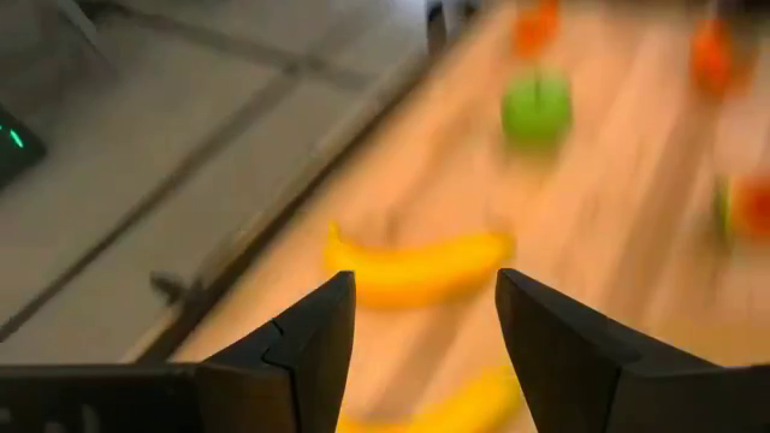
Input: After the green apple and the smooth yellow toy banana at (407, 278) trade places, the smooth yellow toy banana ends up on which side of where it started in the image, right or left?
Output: right
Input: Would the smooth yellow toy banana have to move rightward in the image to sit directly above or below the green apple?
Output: yes
